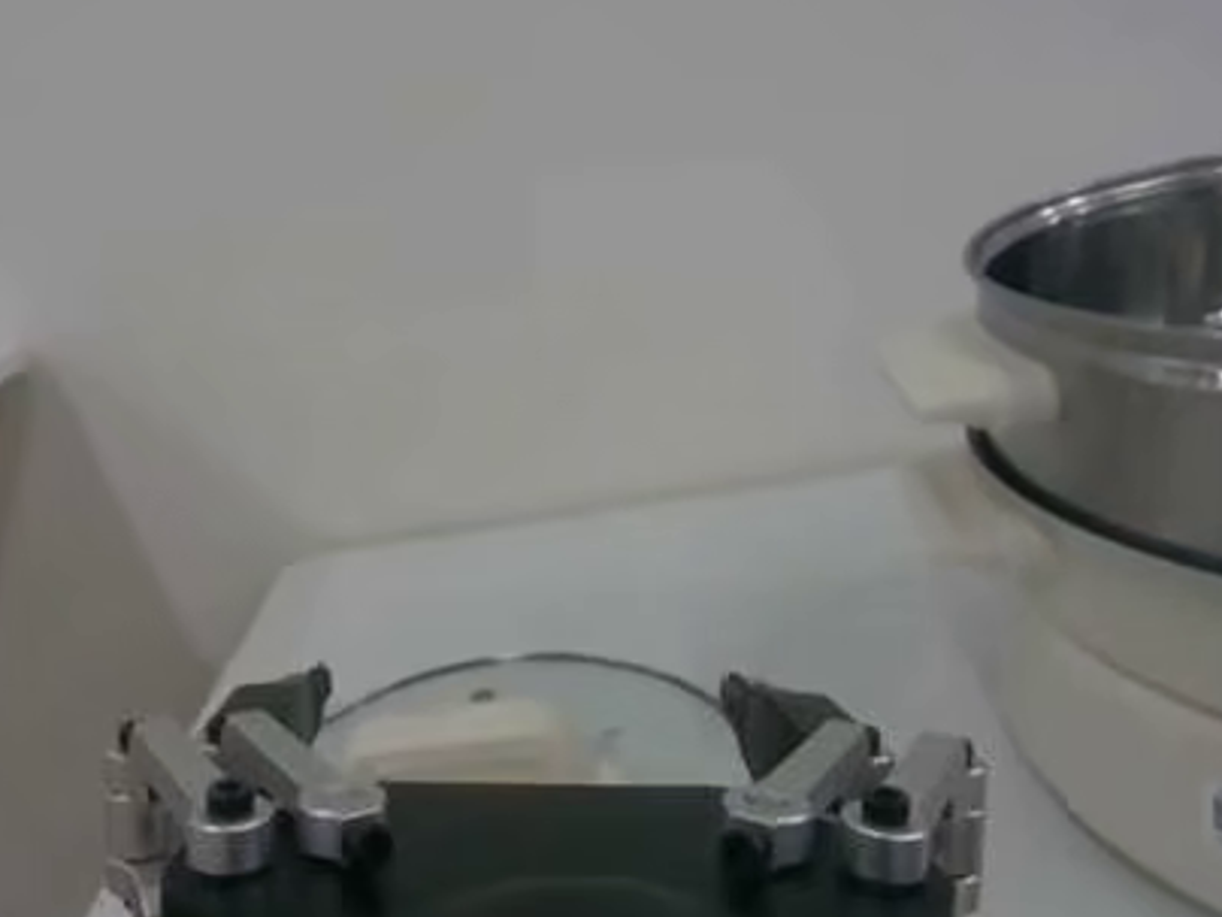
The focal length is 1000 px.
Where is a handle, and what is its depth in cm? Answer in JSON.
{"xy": [966, 382], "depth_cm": 34.8}
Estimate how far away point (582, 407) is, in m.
0.74
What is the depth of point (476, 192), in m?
0.70
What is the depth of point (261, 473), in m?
0.79
